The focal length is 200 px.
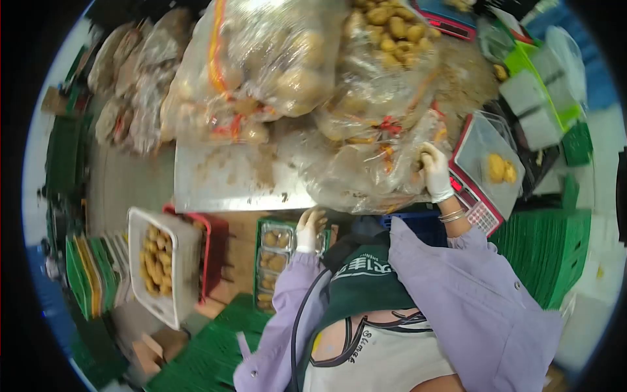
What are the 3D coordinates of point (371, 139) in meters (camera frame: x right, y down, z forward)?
(0.112, -0.153, 0.489)

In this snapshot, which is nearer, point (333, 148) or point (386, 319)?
point (386, 319)

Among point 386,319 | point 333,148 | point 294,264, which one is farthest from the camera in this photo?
point 333,148

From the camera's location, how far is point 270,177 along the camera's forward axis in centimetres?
57.9

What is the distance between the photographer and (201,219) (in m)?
0.986

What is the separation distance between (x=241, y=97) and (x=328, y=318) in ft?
1.234

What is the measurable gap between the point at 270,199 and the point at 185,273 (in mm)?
751

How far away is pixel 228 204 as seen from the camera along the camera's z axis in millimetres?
581

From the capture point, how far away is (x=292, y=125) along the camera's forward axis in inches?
22.49

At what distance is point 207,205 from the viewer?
58.4 cm

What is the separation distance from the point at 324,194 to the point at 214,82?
375 mm

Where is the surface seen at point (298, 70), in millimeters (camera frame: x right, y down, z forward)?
(-46, -198, 261)

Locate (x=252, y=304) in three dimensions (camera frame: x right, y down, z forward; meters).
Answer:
(-0.471, 0.654, 1.059)

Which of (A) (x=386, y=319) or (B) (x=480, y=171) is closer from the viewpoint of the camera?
(A) (x=386, y=319)

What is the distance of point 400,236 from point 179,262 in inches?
37.51

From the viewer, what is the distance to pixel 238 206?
0.578 m

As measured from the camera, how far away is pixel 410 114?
45.4 cm

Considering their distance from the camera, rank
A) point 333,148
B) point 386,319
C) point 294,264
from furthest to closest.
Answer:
point 333,148 → point 294,264 → point 386,319

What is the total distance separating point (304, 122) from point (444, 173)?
0.415 metres

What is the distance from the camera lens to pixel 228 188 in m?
0.581

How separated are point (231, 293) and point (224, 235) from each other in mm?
517

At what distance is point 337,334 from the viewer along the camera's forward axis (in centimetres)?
20.9
